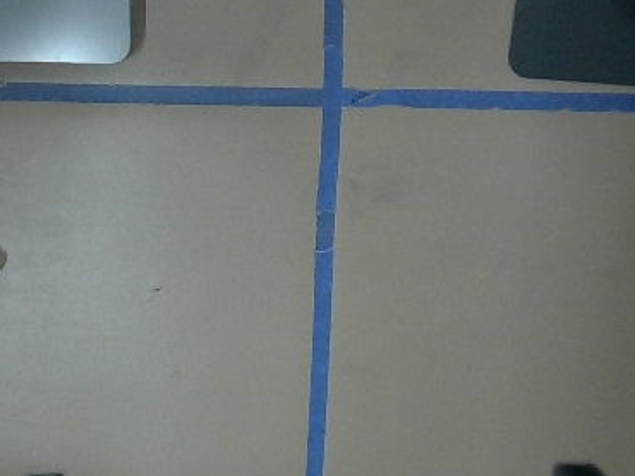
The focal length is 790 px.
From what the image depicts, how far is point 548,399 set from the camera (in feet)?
1.56

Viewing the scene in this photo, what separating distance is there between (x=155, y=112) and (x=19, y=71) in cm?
7.6

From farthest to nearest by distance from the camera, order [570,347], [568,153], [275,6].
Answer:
[570,347] → [568,153] → [275,6]

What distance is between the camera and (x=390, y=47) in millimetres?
416

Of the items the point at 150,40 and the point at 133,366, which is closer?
the point at 150,40

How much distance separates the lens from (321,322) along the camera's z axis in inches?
17.95

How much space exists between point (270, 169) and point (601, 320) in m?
0.20

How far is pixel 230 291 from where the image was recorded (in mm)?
449

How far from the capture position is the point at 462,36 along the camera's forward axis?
41.6 cm

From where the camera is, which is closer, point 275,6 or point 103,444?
point 275,6

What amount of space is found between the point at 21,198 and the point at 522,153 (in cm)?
27.5

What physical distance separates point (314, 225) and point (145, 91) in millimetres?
118

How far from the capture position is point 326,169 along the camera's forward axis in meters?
0.43

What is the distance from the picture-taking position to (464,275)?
0.45 metres

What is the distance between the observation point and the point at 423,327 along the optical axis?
0.46m

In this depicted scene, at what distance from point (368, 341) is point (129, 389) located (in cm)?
14.2

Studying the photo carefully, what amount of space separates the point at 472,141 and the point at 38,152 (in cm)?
23.6

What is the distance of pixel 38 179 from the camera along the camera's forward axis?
42.7 cm

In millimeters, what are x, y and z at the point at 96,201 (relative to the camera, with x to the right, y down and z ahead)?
(-122, -20, 431)

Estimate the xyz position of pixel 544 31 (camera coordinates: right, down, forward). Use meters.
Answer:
(0.118, -0.107, 0.417)

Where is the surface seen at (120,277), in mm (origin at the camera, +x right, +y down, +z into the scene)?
(-111, 22, 444)

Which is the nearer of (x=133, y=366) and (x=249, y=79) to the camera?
(x=249, y=79)

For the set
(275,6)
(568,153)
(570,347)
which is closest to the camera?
(275,6)
